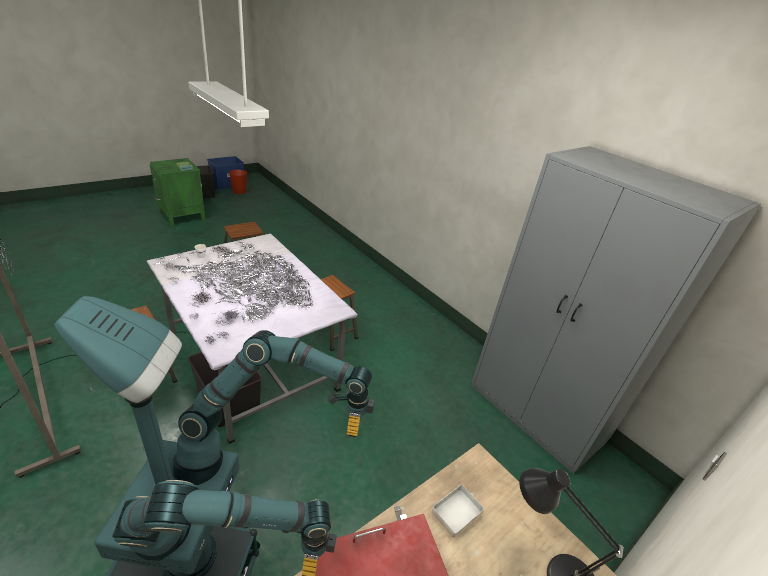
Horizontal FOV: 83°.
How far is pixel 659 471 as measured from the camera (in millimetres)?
2817

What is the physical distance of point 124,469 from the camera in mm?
2485

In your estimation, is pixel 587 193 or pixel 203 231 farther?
pixel 203 231

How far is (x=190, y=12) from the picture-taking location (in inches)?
195.57

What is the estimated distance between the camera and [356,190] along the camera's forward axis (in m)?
4.63

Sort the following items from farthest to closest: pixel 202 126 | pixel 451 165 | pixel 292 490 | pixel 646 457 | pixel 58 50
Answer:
pixel 202 126
pixel 58 50
pixel 451 165
pixel 646 457
pixel 292 490

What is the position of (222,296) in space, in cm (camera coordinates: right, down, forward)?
(-101.5, 5.3, 273.8)

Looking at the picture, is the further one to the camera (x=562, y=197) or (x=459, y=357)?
(x=459, y=357)

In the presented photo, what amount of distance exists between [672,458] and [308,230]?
4.01 m

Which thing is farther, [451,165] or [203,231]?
[203,231]

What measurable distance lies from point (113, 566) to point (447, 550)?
1266 millimetres

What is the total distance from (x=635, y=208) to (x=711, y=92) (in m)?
0.68

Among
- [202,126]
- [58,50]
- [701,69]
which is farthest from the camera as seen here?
[202,126]

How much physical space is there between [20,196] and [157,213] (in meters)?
1.44

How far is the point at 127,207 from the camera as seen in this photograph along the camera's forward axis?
16.646 feet

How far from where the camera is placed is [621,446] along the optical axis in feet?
9.79

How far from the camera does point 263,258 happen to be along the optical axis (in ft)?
10.28

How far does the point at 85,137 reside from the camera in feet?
16.24

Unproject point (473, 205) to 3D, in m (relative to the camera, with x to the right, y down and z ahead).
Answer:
(0.706, -0.650, 3.436)

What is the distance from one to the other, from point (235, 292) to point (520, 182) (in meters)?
2.07

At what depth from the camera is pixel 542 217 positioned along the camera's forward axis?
2471mm

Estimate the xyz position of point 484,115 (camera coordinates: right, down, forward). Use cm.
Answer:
(72.2, -123.9, 313.0)

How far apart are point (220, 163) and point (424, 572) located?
18.846 feet
